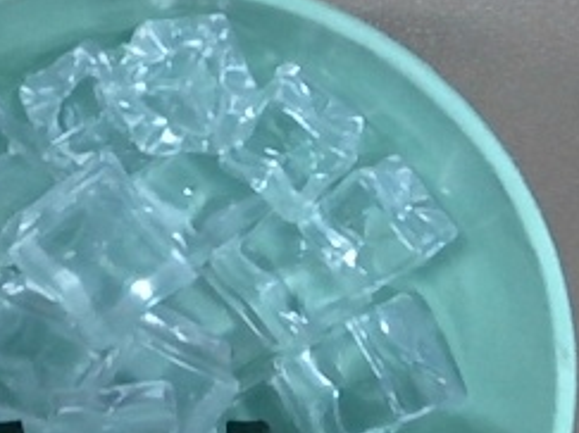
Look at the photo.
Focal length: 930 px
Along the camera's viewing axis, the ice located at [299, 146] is sixteen centimetres out.
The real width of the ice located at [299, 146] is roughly two centimetres.
